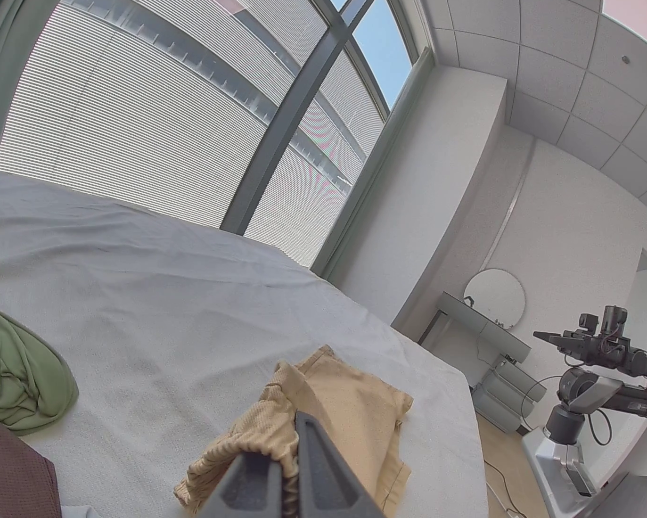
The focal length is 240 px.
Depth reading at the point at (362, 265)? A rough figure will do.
Approximately 223 centimetres
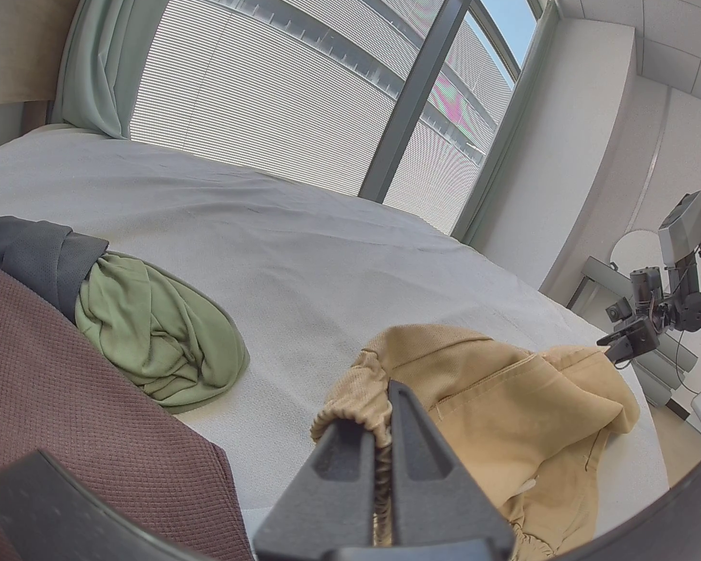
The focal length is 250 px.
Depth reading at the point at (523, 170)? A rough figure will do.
Approximately 164 centimetres
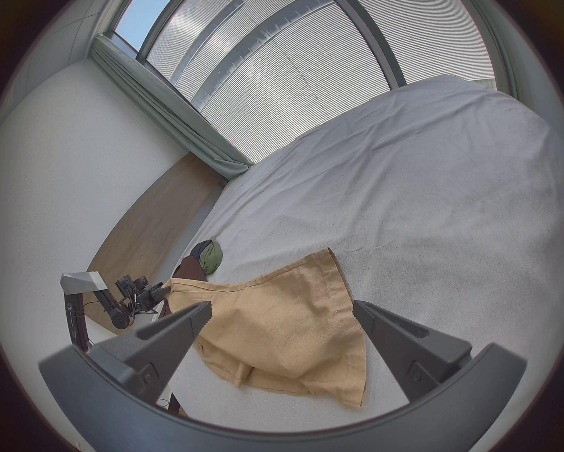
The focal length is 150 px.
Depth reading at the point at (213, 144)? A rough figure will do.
Approximately 112 centimetres
